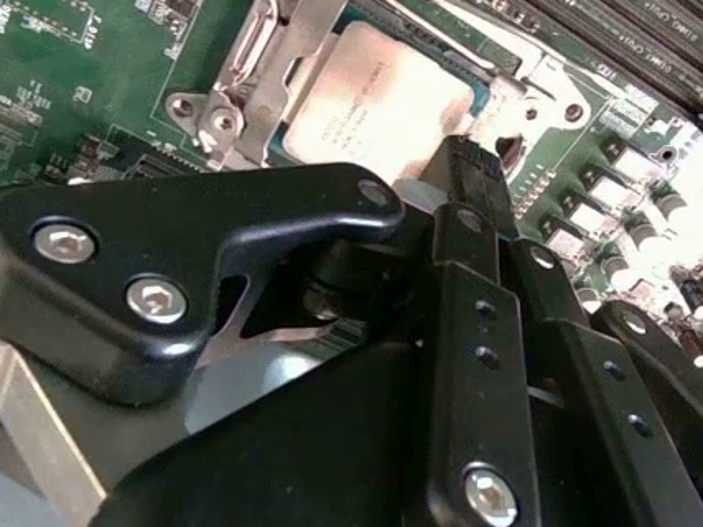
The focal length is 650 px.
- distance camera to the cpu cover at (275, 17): 16.3 centimetres.
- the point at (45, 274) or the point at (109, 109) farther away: The point at (109, 109).
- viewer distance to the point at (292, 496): 6.5 centimetres.
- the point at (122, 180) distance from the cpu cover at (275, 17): 9.1 centimetres.
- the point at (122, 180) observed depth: 8.9 centimetres.
